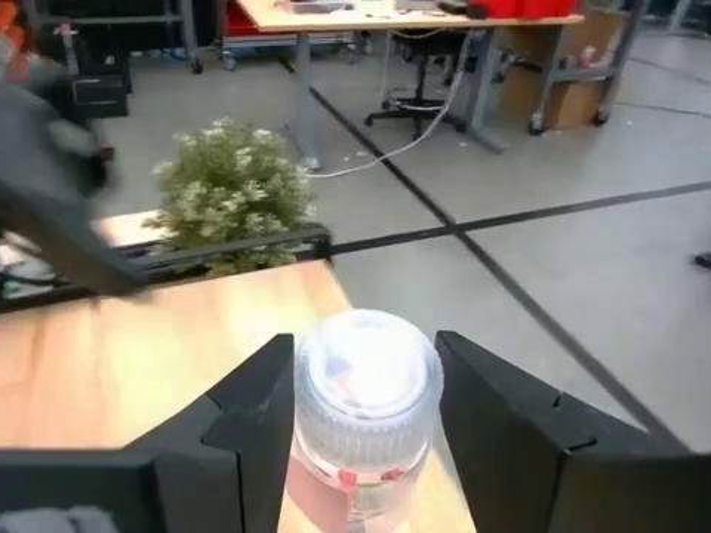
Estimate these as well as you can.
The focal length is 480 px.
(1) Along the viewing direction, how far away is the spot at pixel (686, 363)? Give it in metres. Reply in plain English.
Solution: Approximately 1.72m.
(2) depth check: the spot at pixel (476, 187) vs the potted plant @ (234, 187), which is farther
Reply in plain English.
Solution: The farther one is the spot at pixel (476, 187).
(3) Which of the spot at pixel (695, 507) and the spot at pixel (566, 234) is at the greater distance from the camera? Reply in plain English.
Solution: The spot at pixel (566, 234) is the more distant one.
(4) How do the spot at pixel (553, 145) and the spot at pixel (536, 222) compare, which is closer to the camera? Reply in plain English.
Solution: It looks like the spot at pixel (536, 222) is nearer.
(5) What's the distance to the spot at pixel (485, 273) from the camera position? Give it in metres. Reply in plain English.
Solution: Estimated at 2.05m.
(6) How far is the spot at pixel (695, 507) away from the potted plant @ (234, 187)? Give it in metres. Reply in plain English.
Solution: Around 0.46m, point to point.
